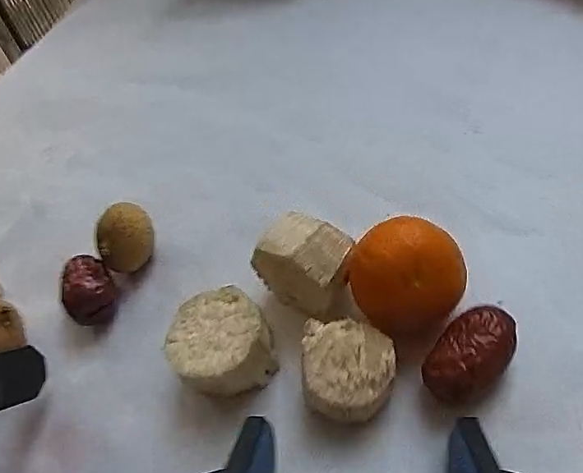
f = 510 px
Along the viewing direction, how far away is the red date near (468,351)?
Around 118 mm.
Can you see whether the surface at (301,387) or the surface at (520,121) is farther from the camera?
That would be the surface at (520,121).
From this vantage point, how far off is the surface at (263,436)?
Close to 111 mm.
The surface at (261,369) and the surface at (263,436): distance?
Best guess: 28 mm.
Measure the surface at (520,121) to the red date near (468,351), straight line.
Roughly 108 mm.
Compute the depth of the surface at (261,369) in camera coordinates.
Estimated at 137 mm.
